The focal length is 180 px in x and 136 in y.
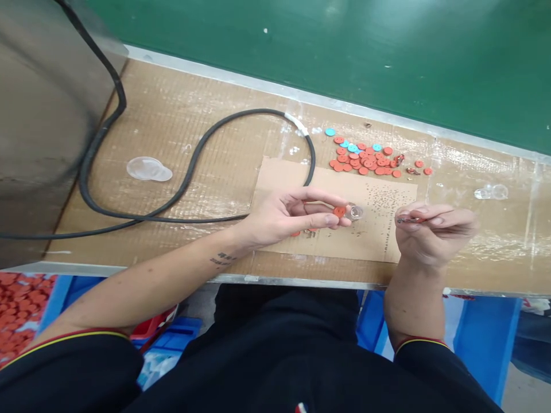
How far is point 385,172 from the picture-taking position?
29.6 cm

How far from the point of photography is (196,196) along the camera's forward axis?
0.969 feet

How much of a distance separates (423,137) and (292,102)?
0.871 feet

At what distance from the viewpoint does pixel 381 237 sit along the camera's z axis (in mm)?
286

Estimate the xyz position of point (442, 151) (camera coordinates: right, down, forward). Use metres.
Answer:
(0.336, -0.147, 0.307)

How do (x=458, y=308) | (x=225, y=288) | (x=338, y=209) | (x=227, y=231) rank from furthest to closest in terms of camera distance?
1. (x=458, y=308)
2. (x=225, y=288)
3. (x=227, y=231)
4. (x=338, y=209)

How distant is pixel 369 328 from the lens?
46.6 cm

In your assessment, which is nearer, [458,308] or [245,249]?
[245,249]

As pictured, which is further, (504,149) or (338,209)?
(504,149)

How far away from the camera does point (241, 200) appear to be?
29.2 cm

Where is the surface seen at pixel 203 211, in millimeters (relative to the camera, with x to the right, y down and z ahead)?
(-104, 10, 293)

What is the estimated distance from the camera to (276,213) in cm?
19.3

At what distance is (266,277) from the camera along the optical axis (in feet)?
0.944

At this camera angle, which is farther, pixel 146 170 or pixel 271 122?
pixel 271 122

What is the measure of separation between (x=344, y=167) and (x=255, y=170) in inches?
5.90

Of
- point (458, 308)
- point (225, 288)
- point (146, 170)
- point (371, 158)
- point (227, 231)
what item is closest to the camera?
point (227, 231)

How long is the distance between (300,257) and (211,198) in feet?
0.604

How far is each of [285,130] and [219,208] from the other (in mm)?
199

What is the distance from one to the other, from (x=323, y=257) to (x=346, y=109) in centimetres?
34.8

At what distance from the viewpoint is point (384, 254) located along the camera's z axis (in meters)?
0.287

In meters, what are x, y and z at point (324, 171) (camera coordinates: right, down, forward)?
(0.083, -0.079, 0.295)

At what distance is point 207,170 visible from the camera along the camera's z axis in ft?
0.970

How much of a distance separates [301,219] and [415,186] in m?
0.274
